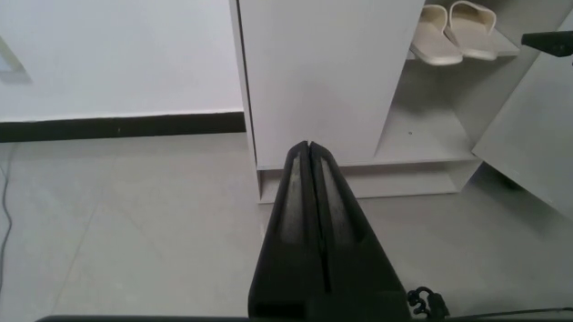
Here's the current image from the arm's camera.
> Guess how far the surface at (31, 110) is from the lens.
68.2 cm
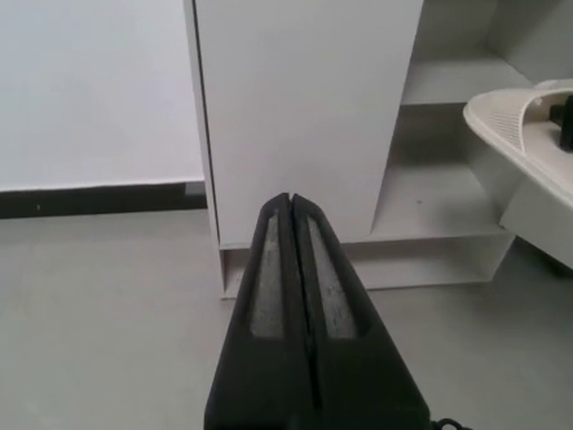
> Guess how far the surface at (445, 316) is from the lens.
69.7 cm
